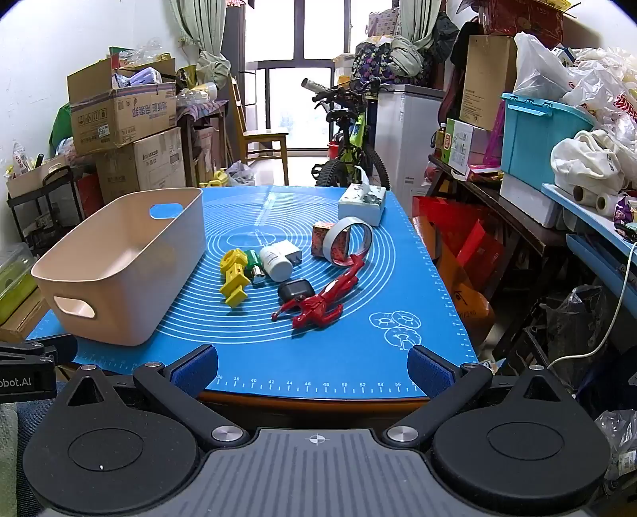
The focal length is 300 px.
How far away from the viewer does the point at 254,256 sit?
0.473 metres

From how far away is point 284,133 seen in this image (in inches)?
77.71

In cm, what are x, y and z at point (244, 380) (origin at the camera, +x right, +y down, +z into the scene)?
(-8.0, 10.9, 30.6)

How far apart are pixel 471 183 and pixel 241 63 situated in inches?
82.85

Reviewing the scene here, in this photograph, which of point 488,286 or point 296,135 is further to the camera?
point 296,135

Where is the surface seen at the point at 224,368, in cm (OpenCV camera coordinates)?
(-10.6, 10.0, 31.8)

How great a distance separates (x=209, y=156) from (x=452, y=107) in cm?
146.9

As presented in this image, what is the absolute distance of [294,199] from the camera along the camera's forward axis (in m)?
0.745

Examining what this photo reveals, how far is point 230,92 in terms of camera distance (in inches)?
67.68

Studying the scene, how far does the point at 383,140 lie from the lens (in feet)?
5.926

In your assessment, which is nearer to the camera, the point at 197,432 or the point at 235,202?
the point at 197,432

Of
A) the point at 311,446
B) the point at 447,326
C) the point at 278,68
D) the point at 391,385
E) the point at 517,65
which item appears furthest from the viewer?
the point at 278,68

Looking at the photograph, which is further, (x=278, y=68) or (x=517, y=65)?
(x=278, y=68)

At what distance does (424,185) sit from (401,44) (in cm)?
113.2

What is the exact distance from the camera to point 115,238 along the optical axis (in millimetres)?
475

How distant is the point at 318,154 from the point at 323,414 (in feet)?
10.733

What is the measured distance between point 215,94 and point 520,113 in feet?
5.690

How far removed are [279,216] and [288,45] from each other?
117.65 inches

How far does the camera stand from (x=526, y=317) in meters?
0.748

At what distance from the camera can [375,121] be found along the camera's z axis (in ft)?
6.298

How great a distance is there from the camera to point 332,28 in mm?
2350

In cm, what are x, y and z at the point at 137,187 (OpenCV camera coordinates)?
(-73.0, -38.1, 100.7)

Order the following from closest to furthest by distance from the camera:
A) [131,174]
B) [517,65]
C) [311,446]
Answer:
1. [311,446]
2. [517,65]
3. [131,174]
